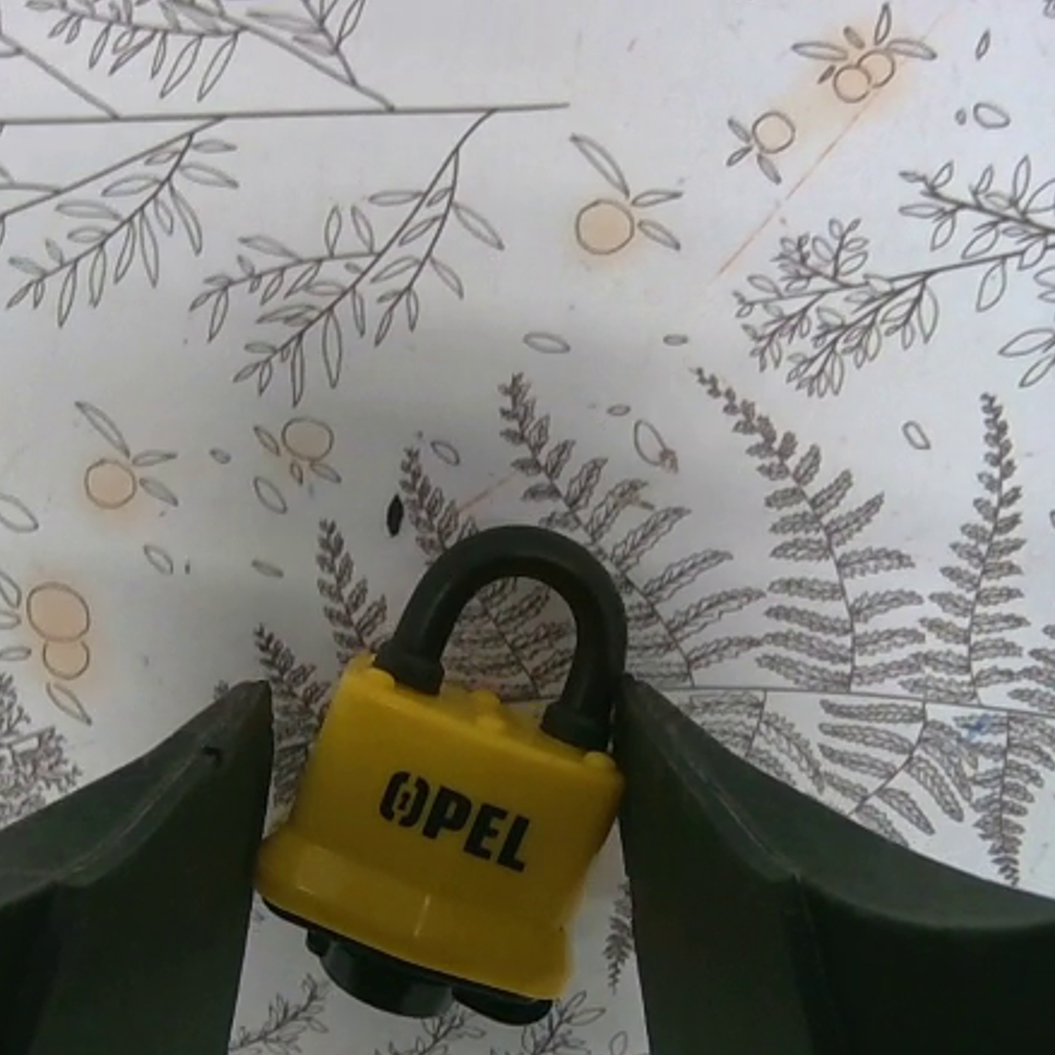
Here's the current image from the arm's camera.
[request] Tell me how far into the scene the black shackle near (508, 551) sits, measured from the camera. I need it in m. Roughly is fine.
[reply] around 0.14 m
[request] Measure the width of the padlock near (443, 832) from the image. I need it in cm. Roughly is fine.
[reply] around 4 cm
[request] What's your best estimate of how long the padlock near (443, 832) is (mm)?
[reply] around 72 mm
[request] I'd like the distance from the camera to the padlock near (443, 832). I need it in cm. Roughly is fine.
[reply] around 13 cm
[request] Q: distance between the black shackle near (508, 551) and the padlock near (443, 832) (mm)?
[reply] around 40 mm
